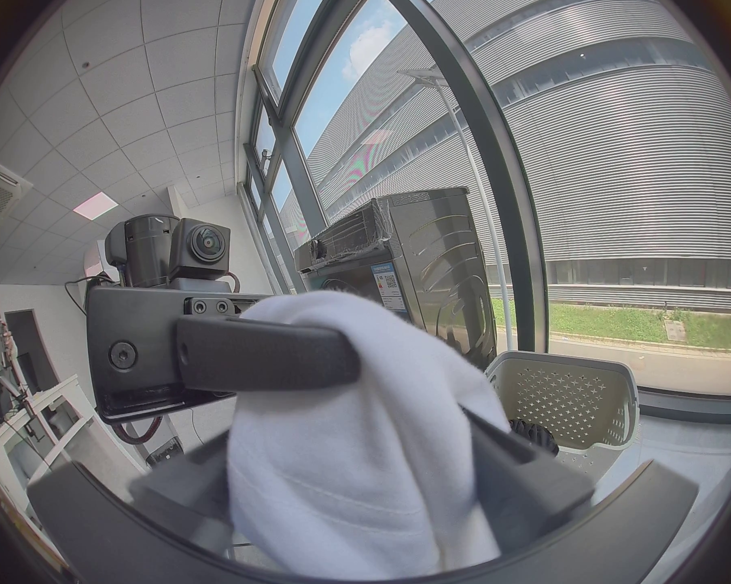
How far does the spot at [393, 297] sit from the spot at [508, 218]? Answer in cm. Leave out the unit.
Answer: 42.4
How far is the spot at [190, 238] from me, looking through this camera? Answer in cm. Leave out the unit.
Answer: 10.0
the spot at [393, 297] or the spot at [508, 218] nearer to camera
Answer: spot at [393, 297]
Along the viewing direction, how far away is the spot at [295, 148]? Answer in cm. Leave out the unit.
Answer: 146.3
